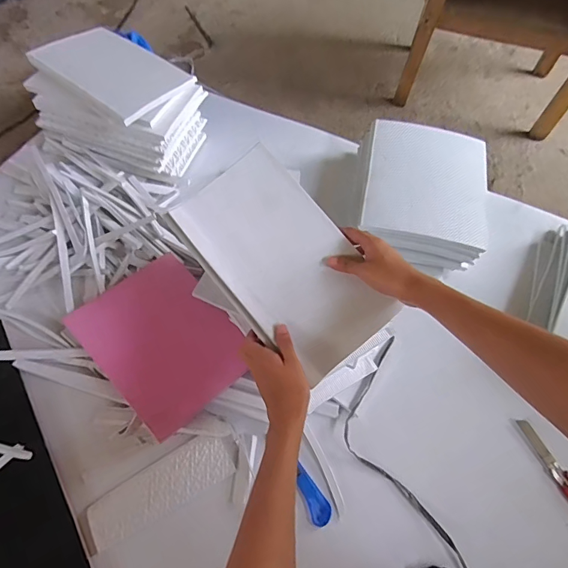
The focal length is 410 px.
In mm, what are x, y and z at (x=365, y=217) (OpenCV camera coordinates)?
(147, -120, 738)

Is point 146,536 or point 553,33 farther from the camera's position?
point 553,33

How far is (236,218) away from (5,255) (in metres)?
0.53

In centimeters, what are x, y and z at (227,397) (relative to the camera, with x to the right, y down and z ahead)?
(-9.3, 18.6, 66.0)

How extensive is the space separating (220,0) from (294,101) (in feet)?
1.76

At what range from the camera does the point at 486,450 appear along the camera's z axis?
65.7 centimetres

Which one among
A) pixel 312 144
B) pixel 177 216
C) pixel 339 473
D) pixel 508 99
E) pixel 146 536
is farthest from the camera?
pixel 508 99

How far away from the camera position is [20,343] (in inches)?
27.24

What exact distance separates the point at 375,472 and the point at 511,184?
2.570 ft

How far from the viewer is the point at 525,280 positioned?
0.78 m

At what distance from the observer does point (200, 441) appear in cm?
62.5

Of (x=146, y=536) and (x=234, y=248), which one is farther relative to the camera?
(x=146, y=536)

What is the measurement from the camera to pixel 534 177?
1022 mm

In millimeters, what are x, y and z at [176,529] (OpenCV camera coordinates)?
(-150, 342, 562)

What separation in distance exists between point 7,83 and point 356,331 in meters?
1.22

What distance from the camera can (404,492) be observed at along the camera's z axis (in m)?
0.61

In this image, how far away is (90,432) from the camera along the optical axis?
623 mm

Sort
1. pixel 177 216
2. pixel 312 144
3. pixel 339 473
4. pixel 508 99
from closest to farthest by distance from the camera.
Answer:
pixel 177 216
pixel 339 473
pixel 312 144
pixel 508 99

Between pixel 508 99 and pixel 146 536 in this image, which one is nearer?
pixel 146 536

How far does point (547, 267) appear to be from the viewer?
77.9 centimetres

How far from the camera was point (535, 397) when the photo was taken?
0.33m

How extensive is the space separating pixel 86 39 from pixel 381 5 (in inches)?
41.23

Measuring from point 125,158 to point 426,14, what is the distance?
2.510 feet
